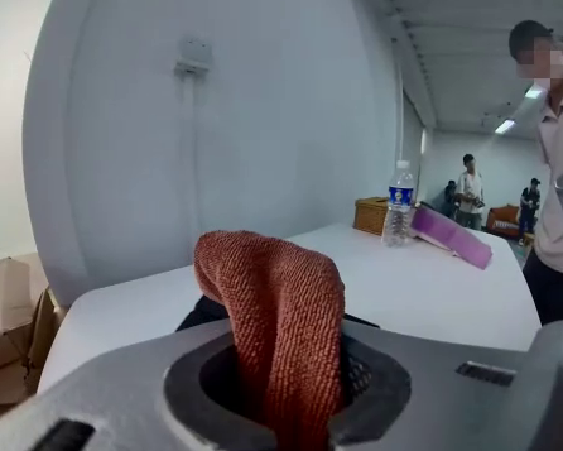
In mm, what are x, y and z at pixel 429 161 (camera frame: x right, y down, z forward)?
(3082, -1326, 3249)

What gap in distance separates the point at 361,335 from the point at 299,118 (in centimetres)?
71.6

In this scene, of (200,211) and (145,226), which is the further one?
(200,211)

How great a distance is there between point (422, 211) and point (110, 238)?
80.4 centimetres

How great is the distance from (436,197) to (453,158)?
0.895 metres

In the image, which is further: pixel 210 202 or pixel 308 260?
pixel 210 202

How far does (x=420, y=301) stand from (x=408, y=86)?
2925 mm

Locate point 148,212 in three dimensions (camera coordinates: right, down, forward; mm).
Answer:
(-303, -28, 382)

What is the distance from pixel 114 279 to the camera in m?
0.344

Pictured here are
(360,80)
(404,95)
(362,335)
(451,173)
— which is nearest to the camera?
(362,335)

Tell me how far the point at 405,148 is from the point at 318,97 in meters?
2.420

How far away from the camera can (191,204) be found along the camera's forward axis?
451mm

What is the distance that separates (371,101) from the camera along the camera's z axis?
40.79 inches

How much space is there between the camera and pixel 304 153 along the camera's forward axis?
694mm

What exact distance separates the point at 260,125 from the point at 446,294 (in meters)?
0.619

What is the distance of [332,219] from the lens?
91.6 centimetres

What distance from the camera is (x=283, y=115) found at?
58.7 centimetres

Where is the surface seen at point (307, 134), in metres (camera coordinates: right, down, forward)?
(0.100, -0.350, 0.684)

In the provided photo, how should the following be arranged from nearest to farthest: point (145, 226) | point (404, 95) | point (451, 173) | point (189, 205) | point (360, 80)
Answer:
point (145, 226) < point (189, 205) < point (360, 80) < point (404, 95) < point (451, 173)

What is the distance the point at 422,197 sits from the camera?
3.518 meters

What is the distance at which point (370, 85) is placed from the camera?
99.5 centimetres

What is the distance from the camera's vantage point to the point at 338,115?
0.802 metres

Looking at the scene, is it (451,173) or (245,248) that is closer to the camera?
(245,248)
